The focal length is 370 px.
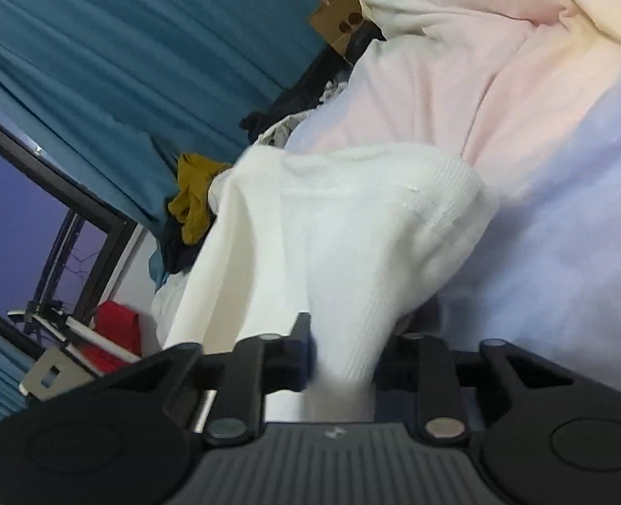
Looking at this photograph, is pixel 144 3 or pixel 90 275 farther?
pixel 90 275

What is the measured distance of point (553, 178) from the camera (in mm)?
139

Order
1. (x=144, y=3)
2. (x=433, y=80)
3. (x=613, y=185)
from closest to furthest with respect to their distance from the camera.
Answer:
(x=613, y=185), (x=433, y=80), (x=144, y=3)

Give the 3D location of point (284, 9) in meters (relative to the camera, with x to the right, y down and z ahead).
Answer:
(-0.128, -1.017, 1.339)

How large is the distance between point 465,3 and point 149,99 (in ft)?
4.42

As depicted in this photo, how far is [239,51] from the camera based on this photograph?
1.34 meters

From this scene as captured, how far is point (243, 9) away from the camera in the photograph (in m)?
1.30

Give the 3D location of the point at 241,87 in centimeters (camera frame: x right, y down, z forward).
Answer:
(-28.7, -65.6, 138.5)

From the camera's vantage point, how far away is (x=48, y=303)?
111.4cm

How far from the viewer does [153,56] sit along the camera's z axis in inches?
49.54

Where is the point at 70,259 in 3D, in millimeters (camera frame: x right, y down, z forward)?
(-1224, 48, 1618)

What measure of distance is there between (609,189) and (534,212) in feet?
0.12

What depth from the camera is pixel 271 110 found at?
3.756 feet

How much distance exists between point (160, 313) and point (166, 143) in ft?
2.13

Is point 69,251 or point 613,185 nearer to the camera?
point 613,185

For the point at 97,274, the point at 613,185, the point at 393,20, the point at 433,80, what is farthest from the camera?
the point at 97,274

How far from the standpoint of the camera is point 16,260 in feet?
5.07

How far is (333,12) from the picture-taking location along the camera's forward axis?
1103mm

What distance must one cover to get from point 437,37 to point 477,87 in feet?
0.45

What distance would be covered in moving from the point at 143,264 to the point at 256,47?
1014 millimetres

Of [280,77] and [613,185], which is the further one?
[280,77]

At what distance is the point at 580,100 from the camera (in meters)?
0.14

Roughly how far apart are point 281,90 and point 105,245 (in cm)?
104.3
